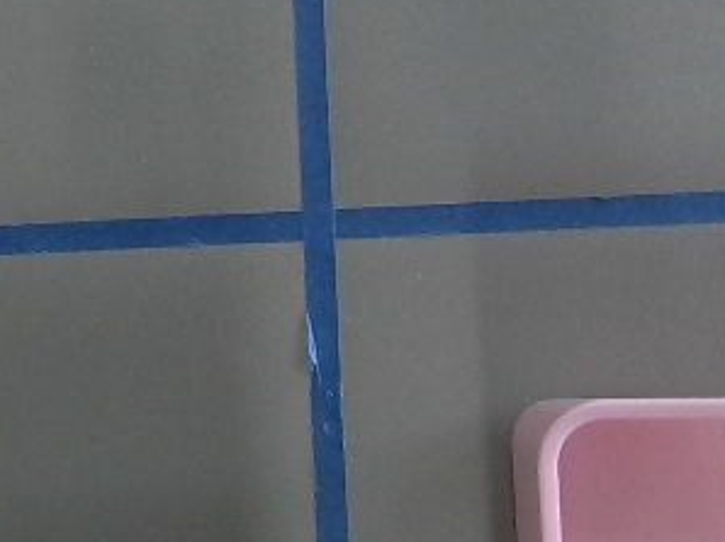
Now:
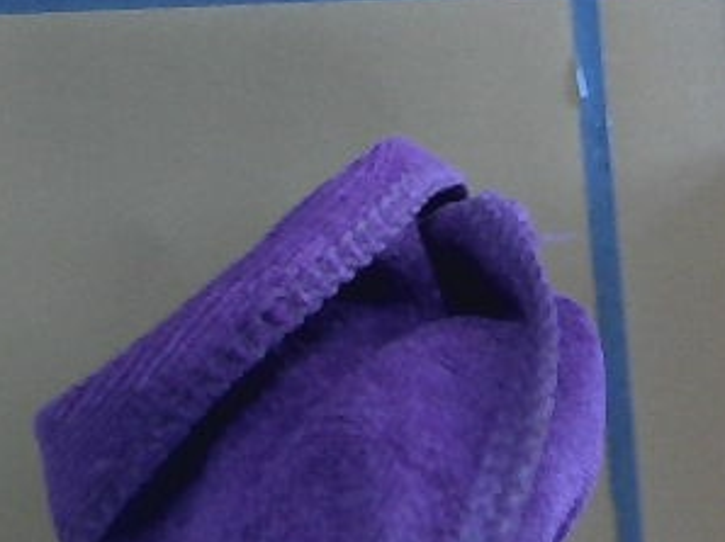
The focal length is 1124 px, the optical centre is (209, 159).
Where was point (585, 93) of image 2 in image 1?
[316, 359]
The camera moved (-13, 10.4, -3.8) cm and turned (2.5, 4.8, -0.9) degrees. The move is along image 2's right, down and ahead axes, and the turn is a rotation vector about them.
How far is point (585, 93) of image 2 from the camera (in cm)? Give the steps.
In image 1: (316, 359)
Lens distortion: small
Corrected for the turn = (316, 359) rotated by (-2.5, -4.8, 0.9) degrees = (218, 410)
Disparity in x = 218 - 585 = -367 px
Pixels from centre = 218 - 209 = 9 px
Depth = (focal length × move right - pixels from centre × move ahead) / disparity = (1124 × (-13) - 9 × (-3.8)) / (-367) = (-14612 - (-34.2)) / (-367) = -14577.8 / (-367) = 39.7 cm
